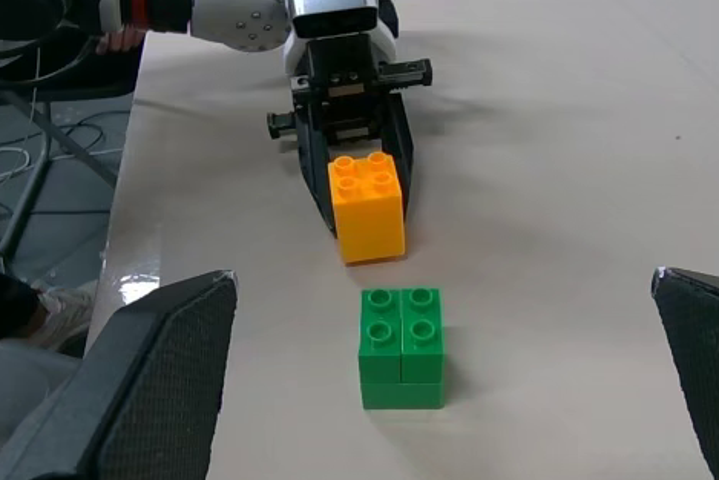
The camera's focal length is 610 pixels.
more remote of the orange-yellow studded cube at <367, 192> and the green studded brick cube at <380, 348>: the orange-yellow studded cube
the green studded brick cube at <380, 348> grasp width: 0.014 meters
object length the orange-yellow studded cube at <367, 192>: 0.047 meters
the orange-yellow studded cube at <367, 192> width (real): 0.029 meters
